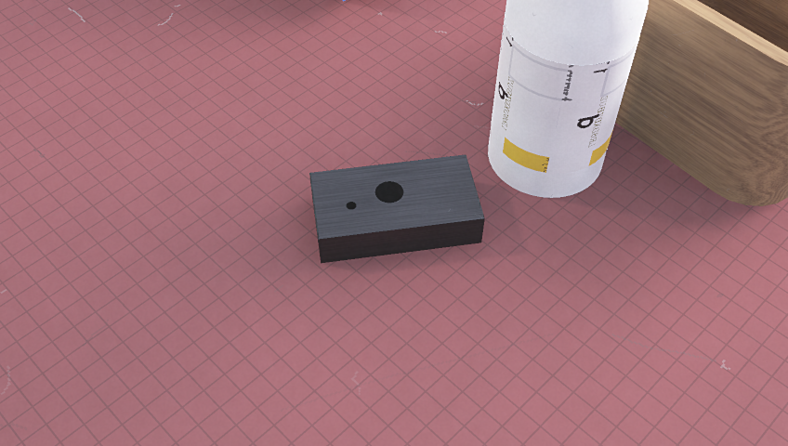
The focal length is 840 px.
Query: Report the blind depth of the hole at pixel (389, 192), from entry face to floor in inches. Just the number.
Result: 0.4
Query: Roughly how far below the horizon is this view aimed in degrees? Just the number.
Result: 51
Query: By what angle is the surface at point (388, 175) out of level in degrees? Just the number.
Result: 0
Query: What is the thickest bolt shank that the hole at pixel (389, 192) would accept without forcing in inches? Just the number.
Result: 0.4
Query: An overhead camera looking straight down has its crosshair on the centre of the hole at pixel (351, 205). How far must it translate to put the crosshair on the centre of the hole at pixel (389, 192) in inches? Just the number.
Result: 0.6
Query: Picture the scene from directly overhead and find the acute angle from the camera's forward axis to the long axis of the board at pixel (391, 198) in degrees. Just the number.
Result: 81
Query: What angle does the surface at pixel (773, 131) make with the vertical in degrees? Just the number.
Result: 0
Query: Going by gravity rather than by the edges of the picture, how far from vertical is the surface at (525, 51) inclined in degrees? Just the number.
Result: 1
